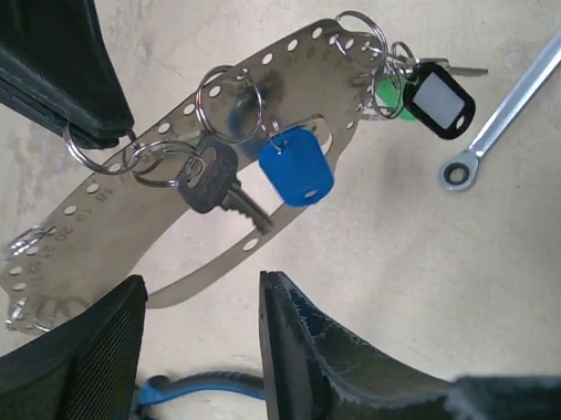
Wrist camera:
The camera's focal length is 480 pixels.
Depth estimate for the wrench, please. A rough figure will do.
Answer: 25 cm
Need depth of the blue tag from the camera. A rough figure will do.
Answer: 16 cm
